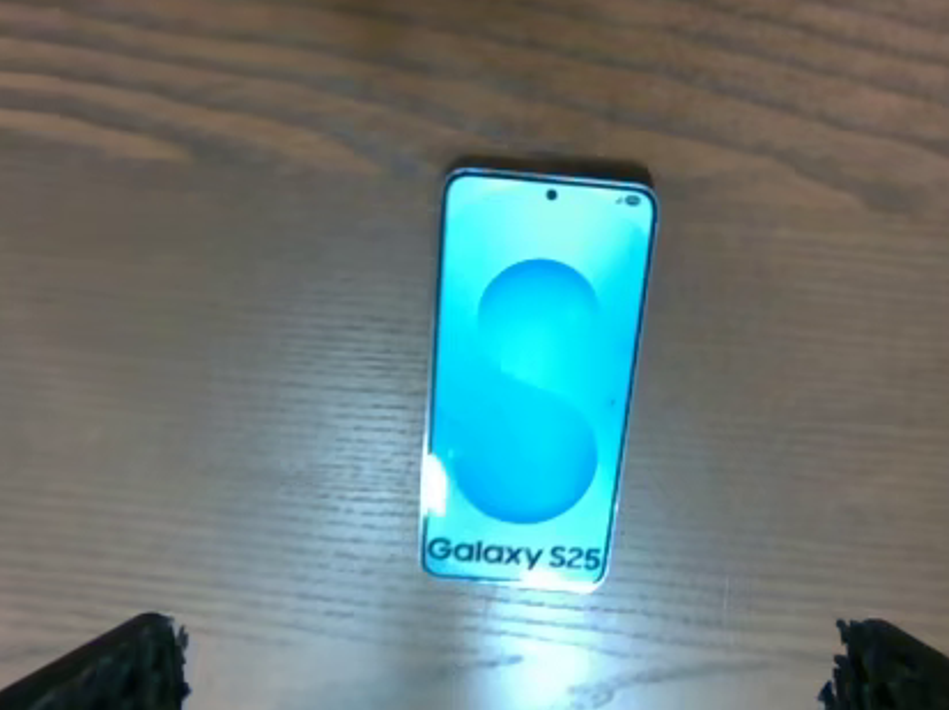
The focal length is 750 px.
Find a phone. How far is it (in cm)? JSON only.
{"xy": [543, 228], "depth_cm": 23.9}
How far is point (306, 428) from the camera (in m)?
0.265
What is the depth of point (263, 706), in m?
0.300
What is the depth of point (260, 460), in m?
0.267
